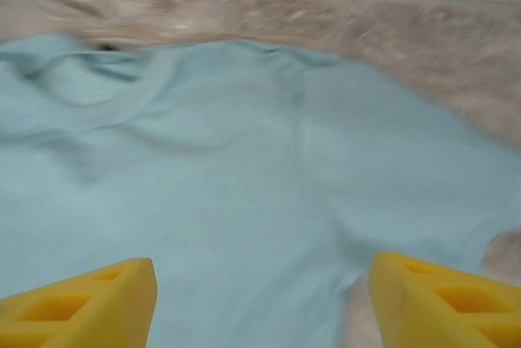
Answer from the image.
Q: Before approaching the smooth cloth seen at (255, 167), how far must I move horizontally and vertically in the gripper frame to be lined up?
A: 0.2 cm to the left; 7.1 cm down
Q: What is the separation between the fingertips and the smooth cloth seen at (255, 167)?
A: 19.9 cm
